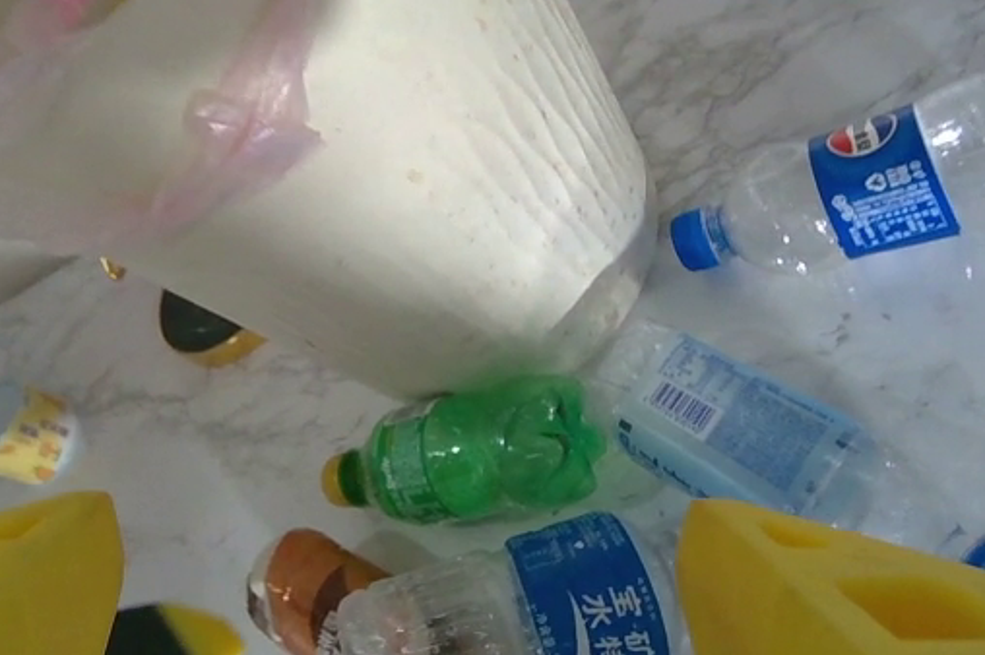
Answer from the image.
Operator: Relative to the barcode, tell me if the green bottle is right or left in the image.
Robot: Left
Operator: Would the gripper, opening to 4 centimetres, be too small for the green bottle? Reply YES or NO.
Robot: YES
